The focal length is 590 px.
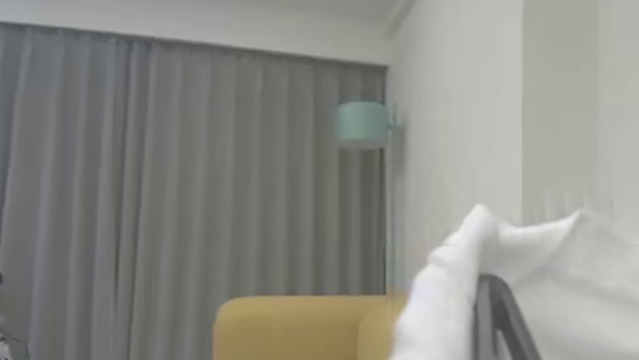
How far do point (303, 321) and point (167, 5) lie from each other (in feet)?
6.66

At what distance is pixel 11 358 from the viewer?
295.2cm

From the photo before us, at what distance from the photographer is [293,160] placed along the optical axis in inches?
144.92

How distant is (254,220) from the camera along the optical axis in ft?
11.80

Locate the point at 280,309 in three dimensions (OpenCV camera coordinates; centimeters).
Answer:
(-17.2, 58.5, 273.8)

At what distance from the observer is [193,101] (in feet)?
12.08

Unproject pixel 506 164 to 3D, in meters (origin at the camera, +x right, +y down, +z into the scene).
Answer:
(0.611, -0.058, 1.901)

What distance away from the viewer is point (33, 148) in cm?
354.3

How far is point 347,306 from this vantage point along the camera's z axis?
8.972 ft

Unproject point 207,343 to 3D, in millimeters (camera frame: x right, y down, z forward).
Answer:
(-609, 914, 3445)

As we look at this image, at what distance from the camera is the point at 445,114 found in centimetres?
259.6

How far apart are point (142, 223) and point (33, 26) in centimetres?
117.3

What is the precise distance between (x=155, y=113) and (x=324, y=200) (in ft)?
3.41

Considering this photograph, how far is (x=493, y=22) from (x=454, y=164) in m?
0.59

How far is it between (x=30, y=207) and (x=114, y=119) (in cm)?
62.6

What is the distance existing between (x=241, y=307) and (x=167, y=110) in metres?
1.38

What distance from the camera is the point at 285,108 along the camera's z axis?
12.268 feet

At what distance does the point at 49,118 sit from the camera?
3.58 metres
